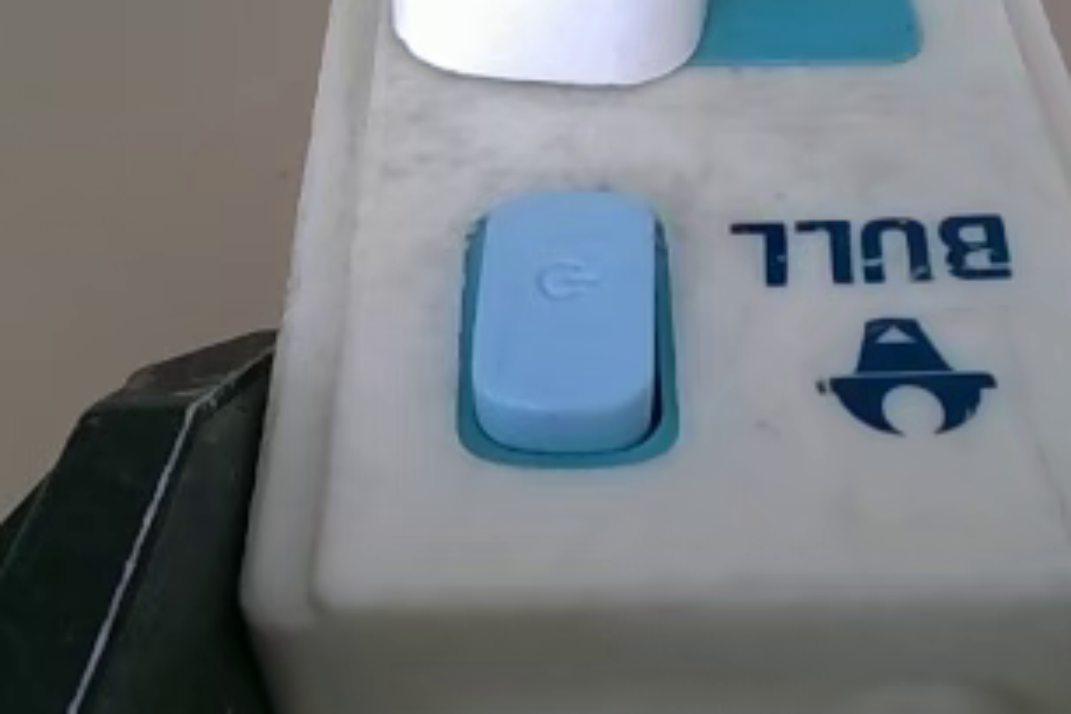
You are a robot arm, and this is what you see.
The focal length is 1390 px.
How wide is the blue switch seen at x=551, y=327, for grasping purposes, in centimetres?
I'd estimate 1.2 centimetres.
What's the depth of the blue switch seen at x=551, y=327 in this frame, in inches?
It's 3.2 inches away.
